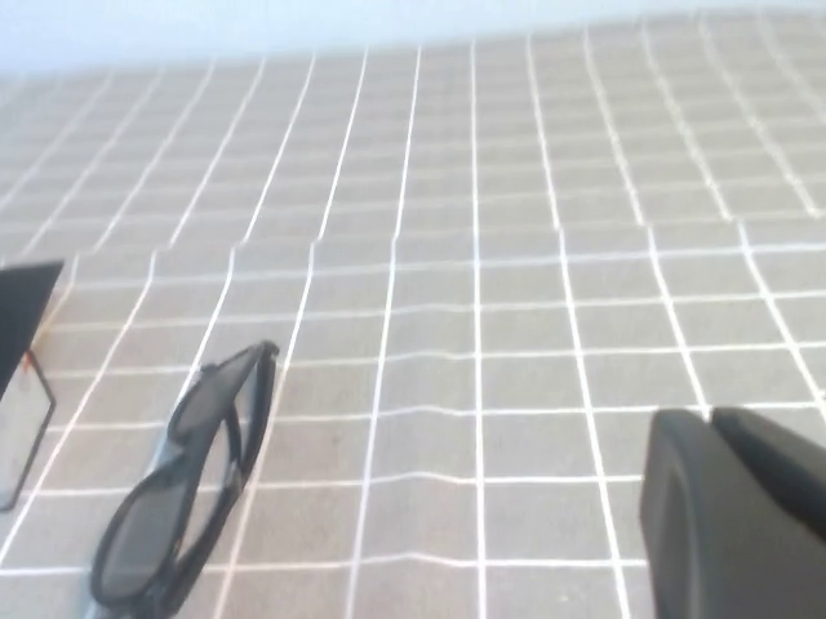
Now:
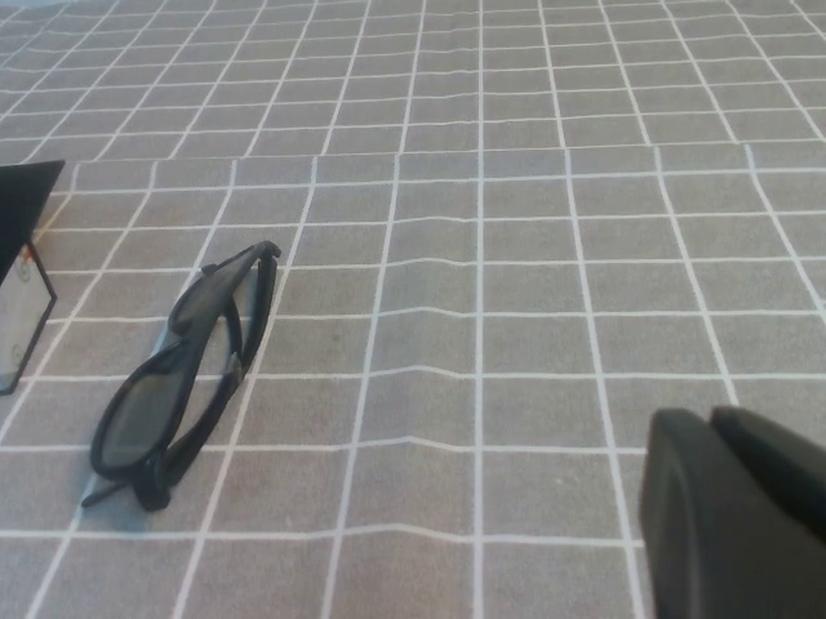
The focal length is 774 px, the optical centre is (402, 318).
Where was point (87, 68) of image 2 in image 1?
[85, 148]
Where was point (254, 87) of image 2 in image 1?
[252, 164]
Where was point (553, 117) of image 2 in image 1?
[546, 195]
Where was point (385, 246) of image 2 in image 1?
[383, 339]
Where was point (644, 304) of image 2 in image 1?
[643, 399]
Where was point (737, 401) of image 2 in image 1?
hidden
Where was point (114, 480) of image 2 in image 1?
[113, 609]
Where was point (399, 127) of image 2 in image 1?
[395, 205]
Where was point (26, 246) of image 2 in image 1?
[25, 355]
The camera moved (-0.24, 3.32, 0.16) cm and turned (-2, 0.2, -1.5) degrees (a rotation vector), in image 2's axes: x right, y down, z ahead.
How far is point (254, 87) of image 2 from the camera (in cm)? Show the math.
Same point in image 1: (252, 164)
Lens distortion: small
With the camera's turn undone = (252, 164) rotated by (2, -0.2, 1.5) degrees = (253, 132)
Shift in y = 132 - 87 = 45 px
Pixels from centre = 132 - 318 = -186 px
Depth = (focal length * move down - pixels from centre * move ahead) / shift = (774 * 3.32 - (-186) * 0.16) / 45 = (2569.68 - (-29.76)) / 45 = 2599.44 / 45 = 57.8 cm
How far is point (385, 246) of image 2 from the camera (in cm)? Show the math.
Same point in image 1: (383, 339)
Lens distortion: small
With the camera's turn undone = (383, 339) rotated by (2, -0.2, 1.5) degrees = (380, 311)
Shift in y = 311 - 246 = 65 px
Pixels from centre = 311 - 318 = -7 px
Depth = (focal length * move down - pixels from centre * move ahead) / shift = (774 * 3.32 - (-7) * 0.16) / 65 = (2569.68 - (-1.12)) / 65 = 2570.8 / 65 = 39.6 cm
